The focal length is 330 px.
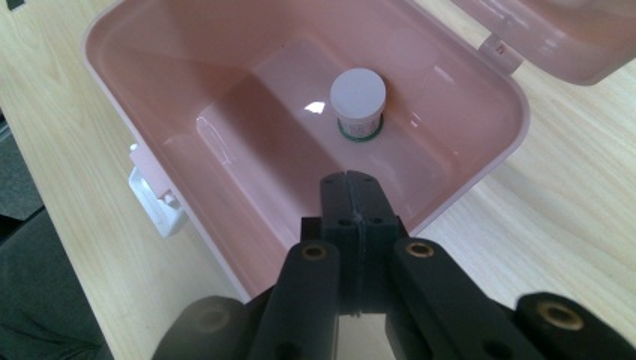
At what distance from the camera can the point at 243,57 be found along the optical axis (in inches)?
11.78

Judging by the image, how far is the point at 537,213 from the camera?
0.825 feet

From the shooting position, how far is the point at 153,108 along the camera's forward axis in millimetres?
261

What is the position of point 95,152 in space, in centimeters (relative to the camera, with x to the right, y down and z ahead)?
(-22.3, -2.7, 32.6)

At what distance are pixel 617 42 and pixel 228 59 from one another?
26.1 centimetres

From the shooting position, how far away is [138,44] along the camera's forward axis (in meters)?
0.225

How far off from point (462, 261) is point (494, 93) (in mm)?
137

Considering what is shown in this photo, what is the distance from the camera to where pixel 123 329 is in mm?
278

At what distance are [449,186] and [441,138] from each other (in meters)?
0.039

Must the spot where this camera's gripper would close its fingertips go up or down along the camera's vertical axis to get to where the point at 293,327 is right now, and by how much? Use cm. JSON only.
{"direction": "down", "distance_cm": 1.7}

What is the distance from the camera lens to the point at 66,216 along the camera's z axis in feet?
1.026

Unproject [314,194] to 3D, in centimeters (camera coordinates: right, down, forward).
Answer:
(-0.3, 1.3, 28.0)

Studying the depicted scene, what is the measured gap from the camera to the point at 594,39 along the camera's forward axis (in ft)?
0.356

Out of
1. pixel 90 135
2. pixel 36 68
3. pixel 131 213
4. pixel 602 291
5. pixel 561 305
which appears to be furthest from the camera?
pixel 36 68

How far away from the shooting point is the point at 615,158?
9.93 inches

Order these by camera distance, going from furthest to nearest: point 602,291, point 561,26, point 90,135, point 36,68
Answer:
point 36,68
point 90,135
point 602,291
point 561,26

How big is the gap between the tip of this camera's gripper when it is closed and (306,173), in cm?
17.4

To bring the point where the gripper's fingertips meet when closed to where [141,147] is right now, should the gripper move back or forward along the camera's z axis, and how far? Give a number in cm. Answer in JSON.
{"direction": "forward", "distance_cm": 5.9}

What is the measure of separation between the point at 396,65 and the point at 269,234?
0.167 m

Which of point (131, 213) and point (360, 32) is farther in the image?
point (131, 213)

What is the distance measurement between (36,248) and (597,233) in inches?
22.15

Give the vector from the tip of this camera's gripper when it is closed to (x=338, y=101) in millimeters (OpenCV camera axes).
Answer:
(6, -63, 123)

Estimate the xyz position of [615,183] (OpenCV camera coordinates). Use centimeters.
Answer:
(22.9, 0.3, 24.8)

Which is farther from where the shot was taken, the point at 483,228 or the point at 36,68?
the point at 36,68

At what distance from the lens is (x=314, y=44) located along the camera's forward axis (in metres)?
0.311

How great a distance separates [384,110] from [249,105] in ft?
0.410

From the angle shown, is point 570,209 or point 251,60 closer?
point 570,209
